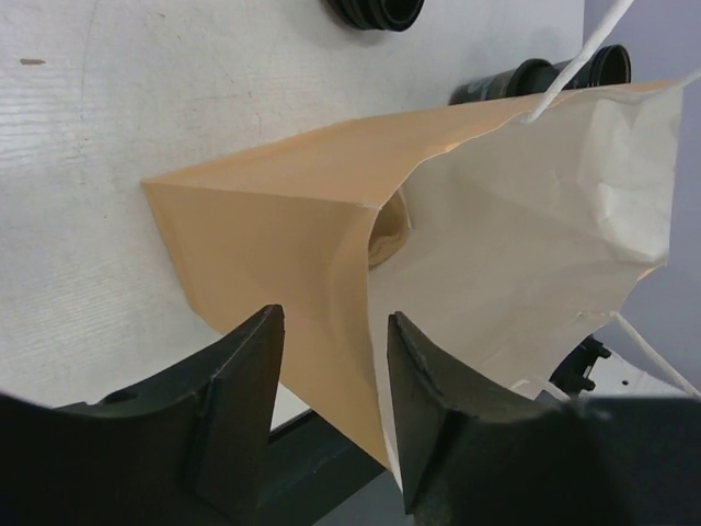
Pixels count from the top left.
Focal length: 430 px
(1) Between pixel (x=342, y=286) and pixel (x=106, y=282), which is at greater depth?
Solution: It would be pixel (x=106, y=282).
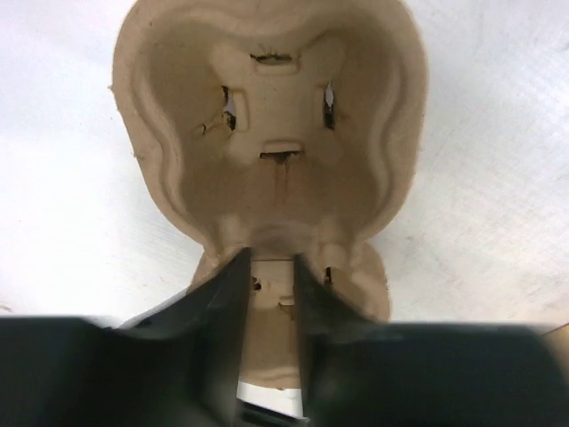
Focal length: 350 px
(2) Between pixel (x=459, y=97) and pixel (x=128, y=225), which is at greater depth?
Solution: It would be pixel (x=128, y=225).
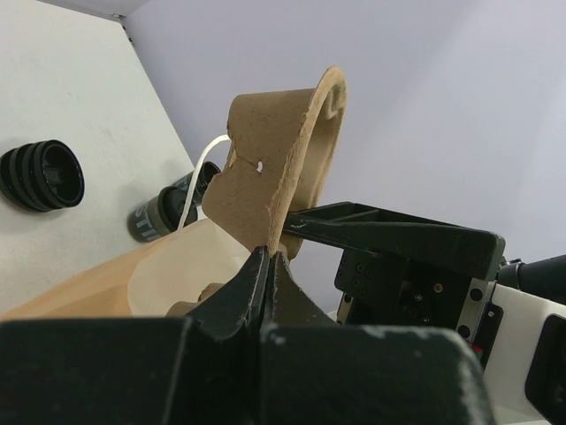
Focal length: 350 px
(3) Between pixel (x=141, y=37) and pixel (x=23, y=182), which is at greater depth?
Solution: It would be pixel (x=141, y=37).
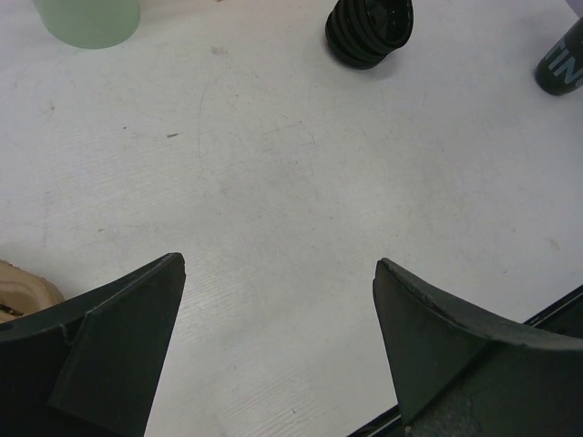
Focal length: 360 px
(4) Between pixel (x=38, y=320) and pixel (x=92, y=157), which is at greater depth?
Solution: It would be pixel (x=92, y=157).
